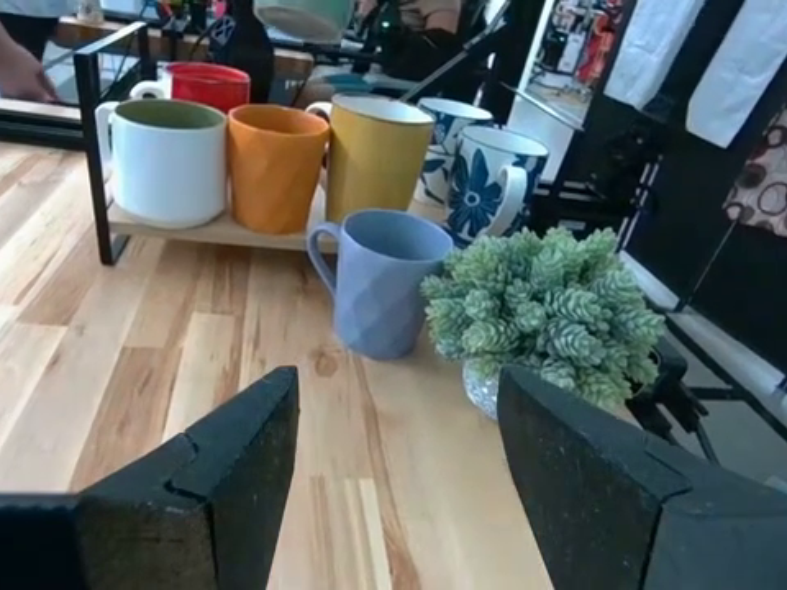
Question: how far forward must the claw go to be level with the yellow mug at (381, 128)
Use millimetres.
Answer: 368 mm

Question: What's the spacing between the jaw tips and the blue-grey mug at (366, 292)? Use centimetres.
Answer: 29.7 cm

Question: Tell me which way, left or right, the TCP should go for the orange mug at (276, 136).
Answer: Left

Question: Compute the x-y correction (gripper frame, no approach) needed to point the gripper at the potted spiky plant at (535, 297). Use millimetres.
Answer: Right by 103 mm, down by 59 mm

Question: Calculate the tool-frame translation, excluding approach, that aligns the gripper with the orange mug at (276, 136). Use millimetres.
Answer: Left by 78 mm, up by 32 mm

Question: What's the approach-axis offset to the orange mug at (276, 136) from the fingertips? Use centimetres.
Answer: 36.0 cm

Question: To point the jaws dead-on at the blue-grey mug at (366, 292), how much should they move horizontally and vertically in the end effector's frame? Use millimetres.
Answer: Left by 4 mm, down by 78 mm

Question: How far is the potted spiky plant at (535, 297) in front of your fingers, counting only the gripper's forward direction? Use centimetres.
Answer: 22.3 cm

